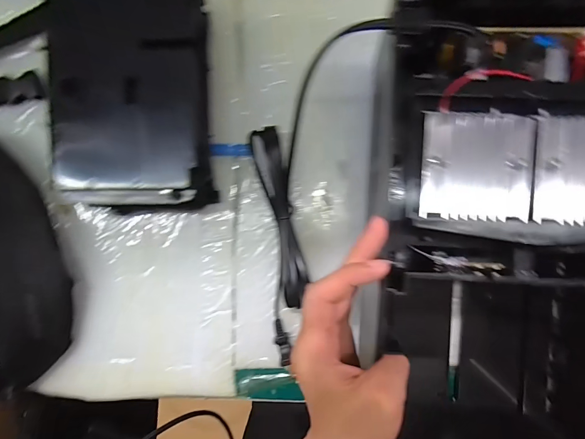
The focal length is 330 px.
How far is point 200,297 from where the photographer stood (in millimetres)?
342

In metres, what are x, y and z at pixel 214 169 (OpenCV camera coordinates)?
(-0.077, -0.048, 0.339)

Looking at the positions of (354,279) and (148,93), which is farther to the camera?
(148,93)

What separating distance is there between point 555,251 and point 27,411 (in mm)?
1254

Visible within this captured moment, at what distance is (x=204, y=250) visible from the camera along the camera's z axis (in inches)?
13.70

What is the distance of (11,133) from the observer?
0.371 meters

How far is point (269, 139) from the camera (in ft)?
1.037

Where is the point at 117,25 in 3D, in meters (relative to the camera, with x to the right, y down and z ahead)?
(-0.144, -0.159, 0.296)

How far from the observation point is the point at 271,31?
0.355 meters

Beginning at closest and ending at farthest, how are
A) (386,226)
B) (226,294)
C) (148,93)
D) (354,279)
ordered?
(354,279) < (386,226) < (148,93) < (226,294)

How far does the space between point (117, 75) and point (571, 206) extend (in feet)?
1.167

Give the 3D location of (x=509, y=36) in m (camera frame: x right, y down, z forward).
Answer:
(0.152, -0.127, 0.232)

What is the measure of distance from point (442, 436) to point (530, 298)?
16.6 cm

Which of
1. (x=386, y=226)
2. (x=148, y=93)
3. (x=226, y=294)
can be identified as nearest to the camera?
(x=386, y=226)

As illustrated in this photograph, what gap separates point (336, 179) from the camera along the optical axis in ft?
1.111

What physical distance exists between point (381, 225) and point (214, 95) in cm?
23.5

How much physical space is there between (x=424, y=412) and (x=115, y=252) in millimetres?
362

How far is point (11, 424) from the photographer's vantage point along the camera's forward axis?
0.959m

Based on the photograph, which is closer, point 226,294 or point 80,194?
point 80,194

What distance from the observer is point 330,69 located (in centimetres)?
31.3

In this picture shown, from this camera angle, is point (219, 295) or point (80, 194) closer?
point (80, 194)

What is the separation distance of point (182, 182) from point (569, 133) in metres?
0.282

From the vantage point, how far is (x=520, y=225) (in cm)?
20.5
